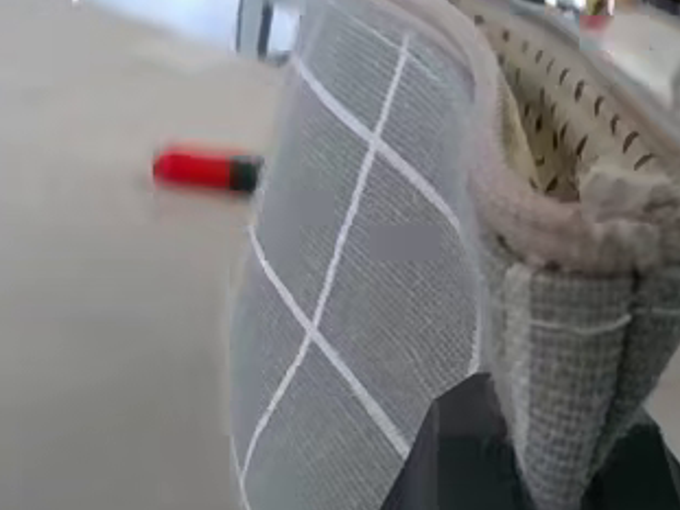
From where this photo was taken, how far away is the surface at [103, 298], in meters? A rough figure will do.
0.30 metres
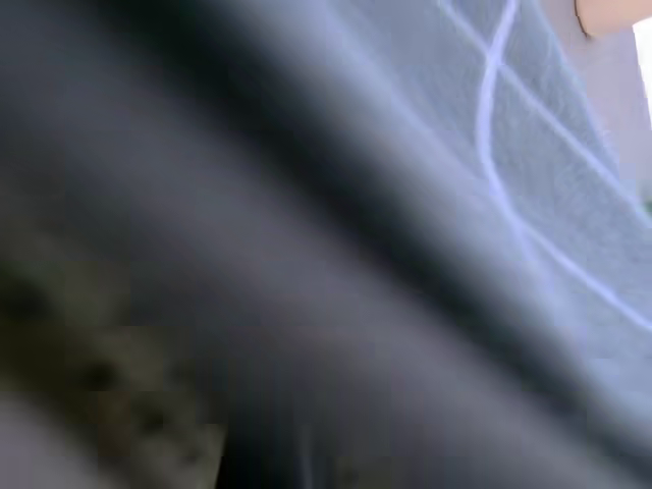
From where this photo was taken, how far away is the surface at [52, 205], in meters? A rough figure will do.
0.07 metres
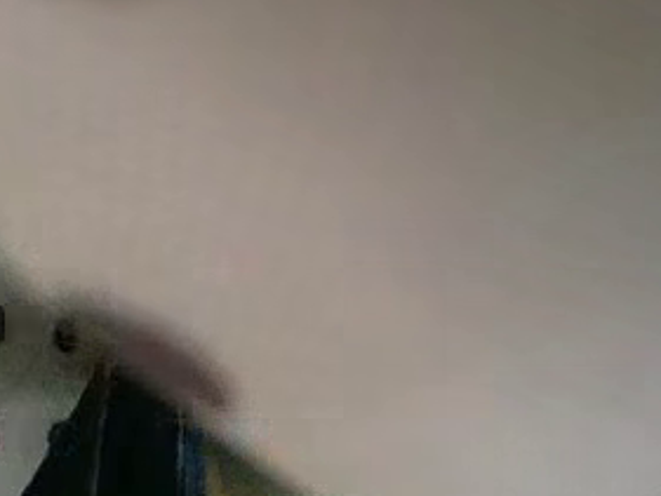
From where this photo was taken, how far away is the surface at [490, 109], in meters? A rough figure will do.
0.05 metres
